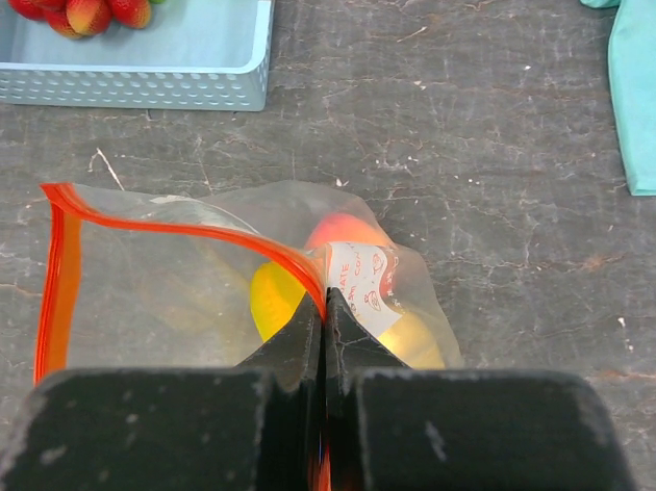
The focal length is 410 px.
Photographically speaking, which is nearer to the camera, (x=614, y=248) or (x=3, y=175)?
(x=614, y=248)

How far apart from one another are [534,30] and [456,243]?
235mm

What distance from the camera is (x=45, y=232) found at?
38.7 centimetres

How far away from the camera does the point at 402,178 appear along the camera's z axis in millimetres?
386

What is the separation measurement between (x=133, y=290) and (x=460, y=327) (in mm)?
300

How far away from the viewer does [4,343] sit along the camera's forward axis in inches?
14.67

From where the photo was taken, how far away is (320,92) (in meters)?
0.40

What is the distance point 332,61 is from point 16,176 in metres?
0.33

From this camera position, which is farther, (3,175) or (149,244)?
(3,175)

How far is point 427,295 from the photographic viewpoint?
36.6 cm

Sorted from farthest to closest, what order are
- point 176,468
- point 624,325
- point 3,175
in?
point 3,175 → point 624,325 → point 176,468

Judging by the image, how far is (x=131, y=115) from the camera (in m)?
0.40

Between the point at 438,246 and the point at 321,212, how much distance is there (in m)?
0.11

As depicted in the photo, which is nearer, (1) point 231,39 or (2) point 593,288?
(2) point 593,288

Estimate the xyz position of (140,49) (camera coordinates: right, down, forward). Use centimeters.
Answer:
(-19.1, -20.0, 41.0)

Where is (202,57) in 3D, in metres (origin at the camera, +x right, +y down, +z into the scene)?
(-0.127, -0.190, 0.408)

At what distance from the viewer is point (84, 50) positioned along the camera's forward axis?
1.350ft

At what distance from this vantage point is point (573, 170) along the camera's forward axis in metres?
0.38

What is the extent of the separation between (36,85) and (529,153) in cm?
45.7

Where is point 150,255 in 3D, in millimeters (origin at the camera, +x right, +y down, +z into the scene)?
(-164, 9, 374)

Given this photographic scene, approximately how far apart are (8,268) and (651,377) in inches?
23.51

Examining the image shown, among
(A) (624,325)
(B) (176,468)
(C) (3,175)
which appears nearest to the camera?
(B) (176,468)

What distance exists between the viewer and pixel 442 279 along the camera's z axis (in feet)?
1.22
